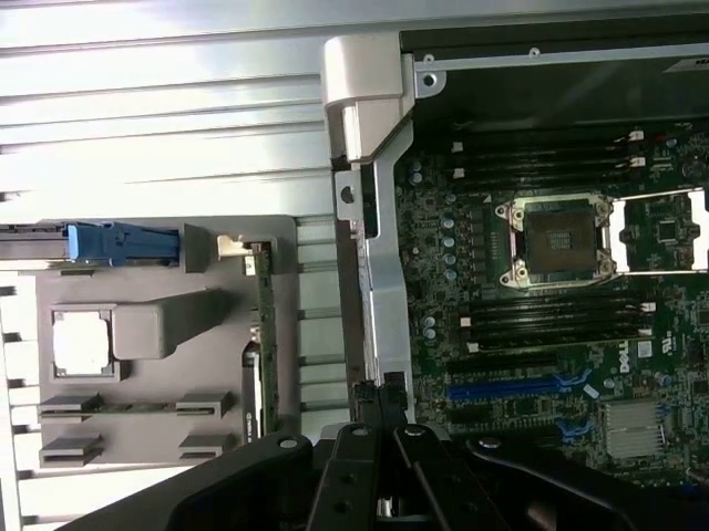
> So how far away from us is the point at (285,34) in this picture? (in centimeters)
36.4 cm
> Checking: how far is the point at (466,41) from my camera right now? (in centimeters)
20.1 cm
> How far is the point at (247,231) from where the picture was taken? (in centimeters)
36.6 cm
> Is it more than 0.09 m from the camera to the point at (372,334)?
yes
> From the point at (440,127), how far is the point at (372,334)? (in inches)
7.6 in
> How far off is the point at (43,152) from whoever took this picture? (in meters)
0.368 m
